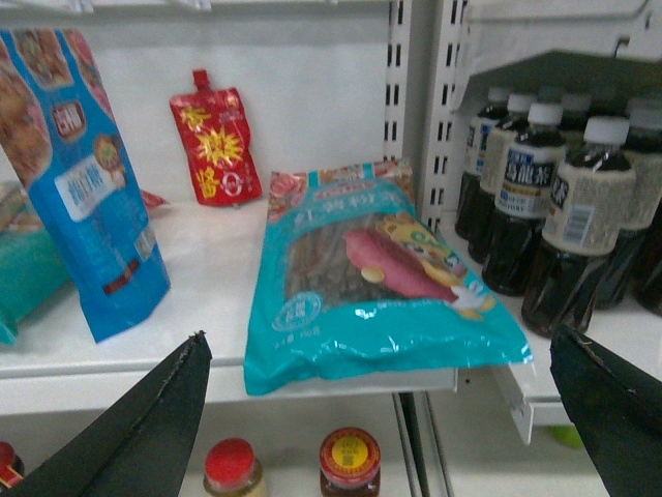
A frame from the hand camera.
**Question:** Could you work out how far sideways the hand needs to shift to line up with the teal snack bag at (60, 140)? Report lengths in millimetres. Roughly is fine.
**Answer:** left by 205 millimeters

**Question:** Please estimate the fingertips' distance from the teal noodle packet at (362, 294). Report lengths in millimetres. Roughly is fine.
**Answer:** 223 millimeters

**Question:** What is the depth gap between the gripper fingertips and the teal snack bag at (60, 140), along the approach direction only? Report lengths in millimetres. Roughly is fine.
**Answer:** 221 millimeters

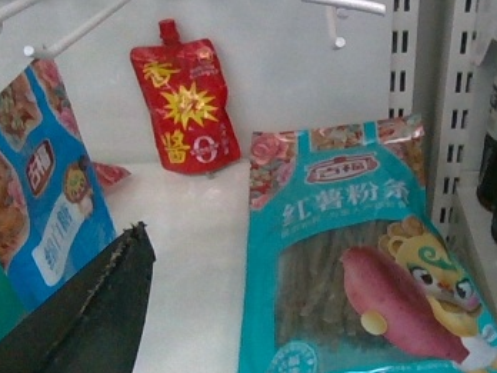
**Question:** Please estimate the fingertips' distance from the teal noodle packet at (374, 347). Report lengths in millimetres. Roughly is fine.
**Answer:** 334 millimeters

